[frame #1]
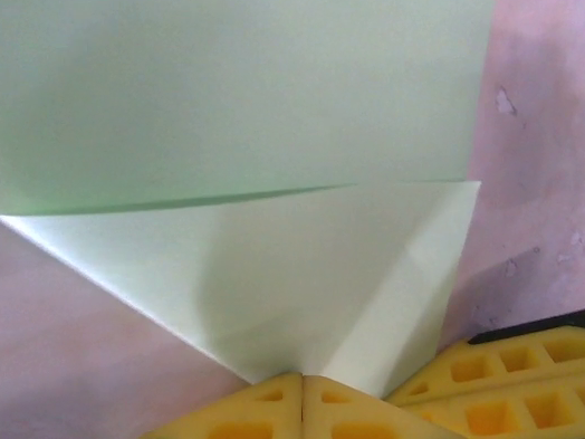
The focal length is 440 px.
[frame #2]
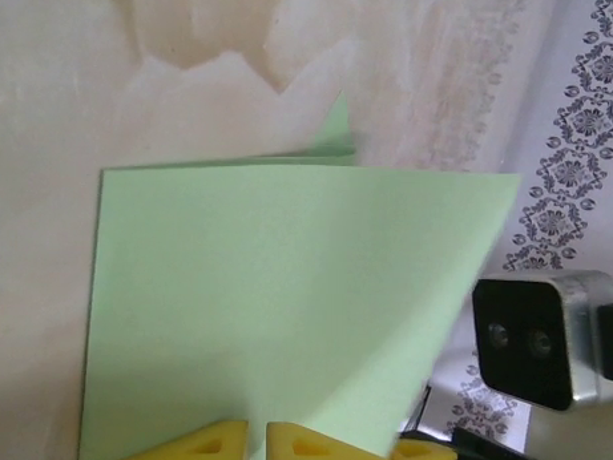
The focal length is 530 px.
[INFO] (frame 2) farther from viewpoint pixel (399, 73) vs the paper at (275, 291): pixel (399, 73)
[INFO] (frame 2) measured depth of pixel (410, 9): 14 cm
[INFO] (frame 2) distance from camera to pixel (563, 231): 65 cm
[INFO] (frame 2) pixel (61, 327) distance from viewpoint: 6 cm
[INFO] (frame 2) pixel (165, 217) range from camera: 7 cm
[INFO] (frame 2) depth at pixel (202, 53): 7 cm
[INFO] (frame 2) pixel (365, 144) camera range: 14 cm
